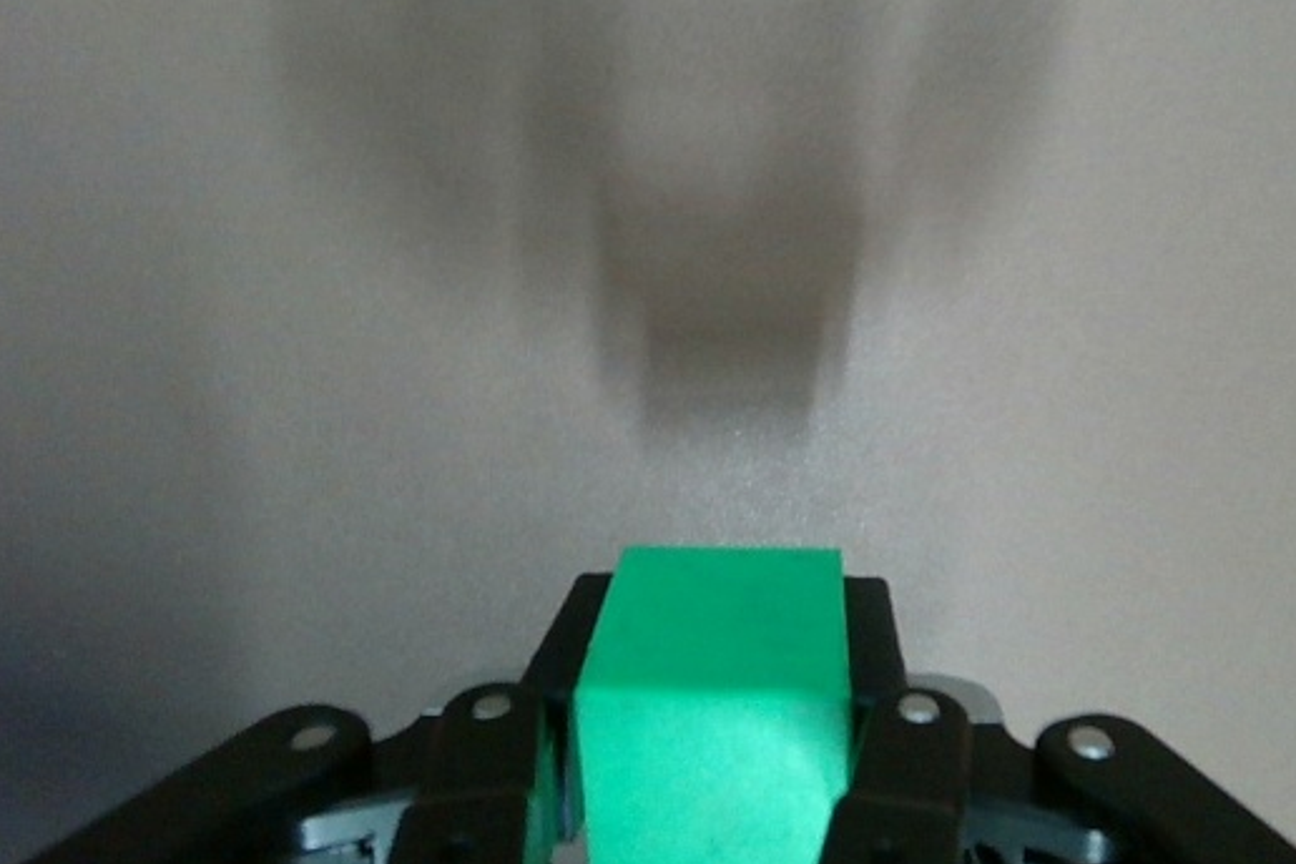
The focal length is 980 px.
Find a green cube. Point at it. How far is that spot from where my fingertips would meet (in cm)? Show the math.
Where the fingertips would meet: at (730, 675), depth ≈ 16.4 cm
Green cube: at (714, 691), depth ≈ 11.5 cm
Ahead = object depth - fingertip depth = 11.5 - 16.4 = -4.9 cm
Right of the fingertips ≈ 0.1 cm
Down from the fingertips ≈ -1.7 cm
Total distance = sqrt(ahead^2 + right^2 + down^2) = sqrt((-4.9)^2 + 0.1^2 + (-1.7)^2) = 5.2 cm
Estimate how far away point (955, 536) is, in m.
0.216
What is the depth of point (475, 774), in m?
0.103
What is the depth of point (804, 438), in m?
0.207
